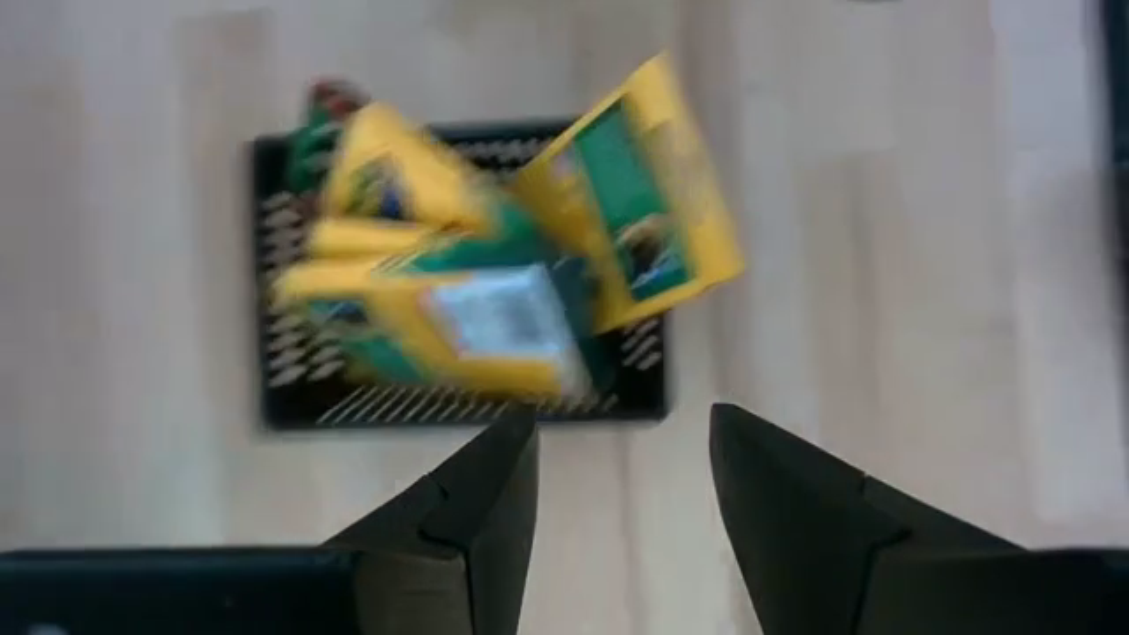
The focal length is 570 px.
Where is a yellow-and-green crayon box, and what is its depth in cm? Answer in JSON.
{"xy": [618, 187], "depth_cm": 18.8}
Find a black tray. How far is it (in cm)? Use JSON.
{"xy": [314, 399], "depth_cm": 26.3}
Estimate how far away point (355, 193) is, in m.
0.20
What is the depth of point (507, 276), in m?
0.18
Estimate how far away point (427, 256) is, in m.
0.19
